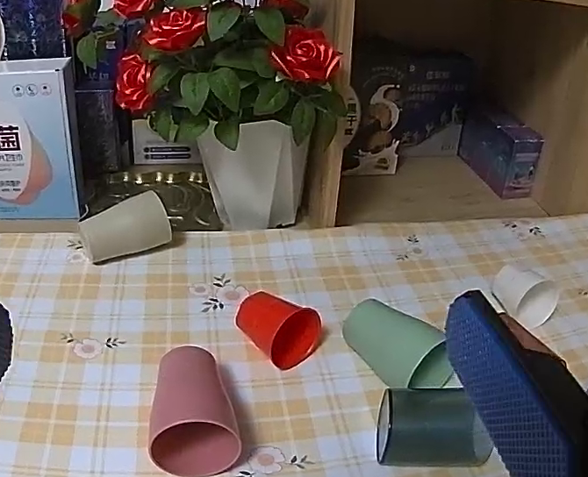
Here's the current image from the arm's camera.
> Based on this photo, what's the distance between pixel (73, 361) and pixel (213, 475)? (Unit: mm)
193 mm
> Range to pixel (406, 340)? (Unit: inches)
19.2 in
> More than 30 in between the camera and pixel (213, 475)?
no
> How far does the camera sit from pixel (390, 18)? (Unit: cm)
96.2 cm
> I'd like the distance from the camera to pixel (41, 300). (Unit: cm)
57.7 cm
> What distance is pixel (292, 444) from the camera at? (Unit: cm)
45.7 cm
